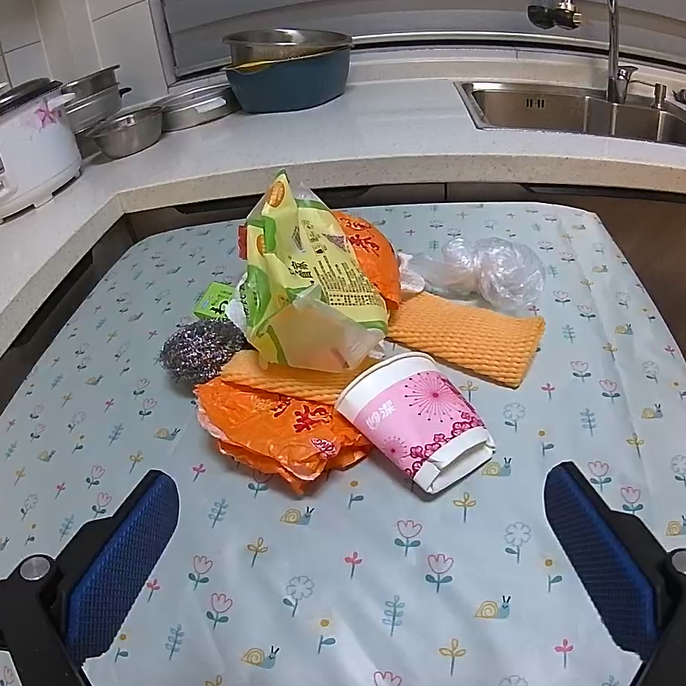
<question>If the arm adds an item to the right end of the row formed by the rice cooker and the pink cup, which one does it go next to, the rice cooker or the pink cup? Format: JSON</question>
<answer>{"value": "the pink cup"}</answer>
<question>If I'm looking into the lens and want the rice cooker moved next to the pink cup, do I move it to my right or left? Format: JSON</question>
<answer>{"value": "left"}</answer>
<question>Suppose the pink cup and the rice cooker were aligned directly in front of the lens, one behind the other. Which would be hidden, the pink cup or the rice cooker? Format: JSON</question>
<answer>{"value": "the rice cooker"}</answer>
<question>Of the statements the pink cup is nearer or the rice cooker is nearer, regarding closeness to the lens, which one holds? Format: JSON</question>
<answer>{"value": "the pink cup is nearer"}</answer>
